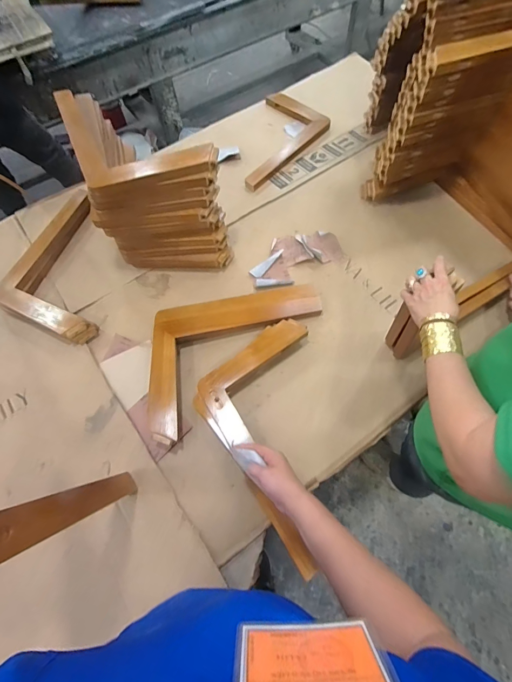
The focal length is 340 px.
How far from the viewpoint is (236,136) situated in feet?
4.185

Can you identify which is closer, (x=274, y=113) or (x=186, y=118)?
(x=274, y=113)

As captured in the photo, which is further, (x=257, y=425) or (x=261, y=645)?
(x=257, y=425)

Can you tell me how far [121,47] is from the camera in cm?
156.7

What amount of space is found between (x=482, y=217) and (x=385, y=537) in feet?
3.779

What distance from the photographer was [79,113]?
858mm

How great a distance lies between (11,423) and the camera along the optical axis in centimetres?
84.3

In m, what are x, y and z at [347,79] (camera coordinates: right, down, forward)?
(0.385, -1.099, 1.411)

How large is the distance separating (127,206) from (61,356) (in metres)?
0.430

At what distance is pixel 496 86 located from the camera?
821 millimetres

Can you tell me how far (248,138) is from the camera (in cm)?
126.8

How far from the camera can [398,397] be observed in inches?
31.87

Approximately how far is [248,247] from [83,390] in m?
0.610

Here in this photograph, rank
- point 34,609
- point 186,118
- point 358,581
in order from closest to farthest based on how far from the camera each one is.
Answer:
1. point 358,581
2. point 34,609
3. point 186,118

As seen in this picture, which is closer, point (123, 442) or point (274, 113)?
point (123, 442)

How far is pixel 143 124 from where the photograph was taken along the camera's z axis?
88.26 inches

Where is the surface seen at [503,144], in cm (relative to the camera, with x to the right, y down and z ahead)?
(65.7, -52.1, 89.1)

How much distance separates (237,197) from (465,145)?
69.8 cm

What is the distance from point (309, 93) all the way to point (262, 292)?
1.015 m

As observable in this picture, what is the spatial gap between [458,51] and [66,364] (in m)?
1.194

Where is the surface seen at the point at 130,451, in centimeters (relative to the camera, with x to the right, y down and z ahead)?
(-29.4, 26.1, 79.1)

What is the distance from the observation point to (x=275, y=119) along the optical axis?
130.8cm

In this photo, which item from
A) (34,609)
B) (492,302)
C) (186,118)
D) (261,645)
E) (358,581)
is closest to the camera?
(261,645)
